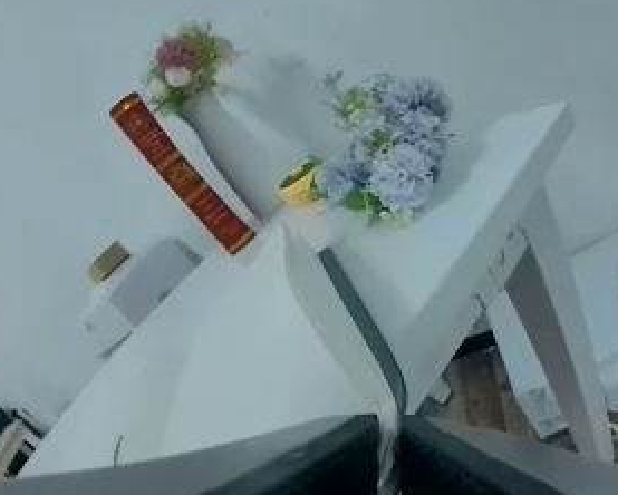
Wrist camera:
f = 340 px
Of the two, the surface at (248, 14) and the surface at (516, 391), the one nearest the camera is the surface at (516, 391).
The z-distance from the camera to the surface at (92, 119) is 33.3 inches.
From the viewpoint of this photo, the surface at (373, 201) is 9.1 inches away.
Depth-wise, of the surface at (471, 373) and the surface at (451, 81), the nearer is the surface at (451, 81).
